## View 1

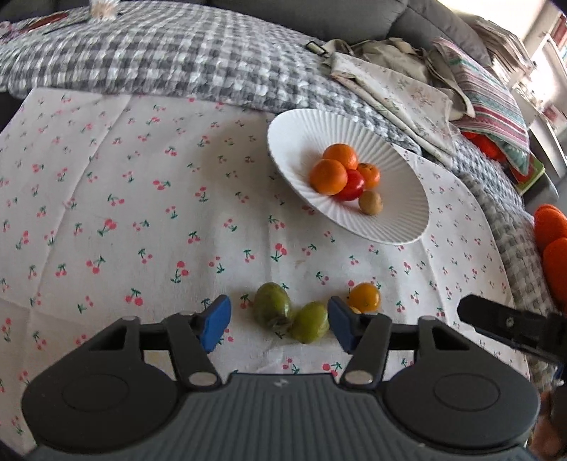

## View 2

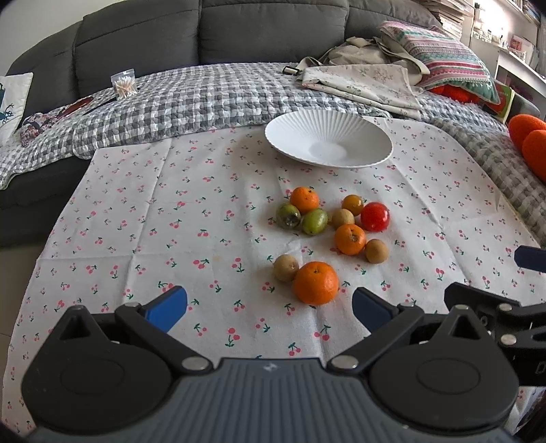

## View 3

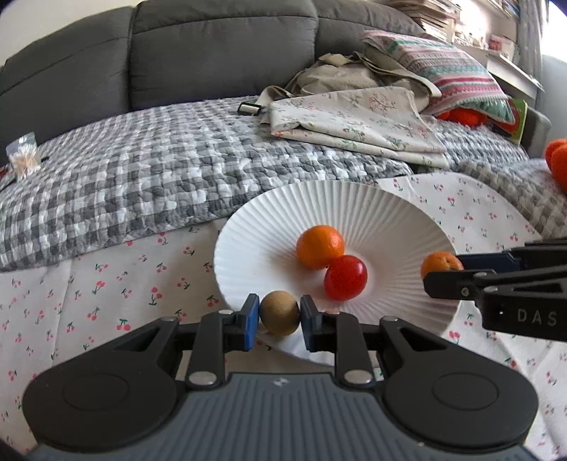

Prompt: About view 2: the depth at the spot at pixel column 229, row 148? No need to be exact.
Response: 434 mm

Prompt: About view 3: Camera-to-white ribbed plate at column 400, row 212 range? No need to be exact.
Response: 261 mm

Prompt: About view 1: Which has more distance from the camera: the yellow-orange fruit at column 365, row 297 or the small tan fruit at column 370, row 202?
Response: the small tan fruit

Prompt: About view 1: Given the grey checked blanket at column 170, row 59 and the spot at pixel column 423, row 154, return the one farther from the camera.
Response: the spot at pixel column 423, row 154

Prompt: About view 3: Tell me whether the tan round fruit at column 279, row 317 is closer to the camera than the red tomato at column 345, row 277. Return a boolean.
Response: true

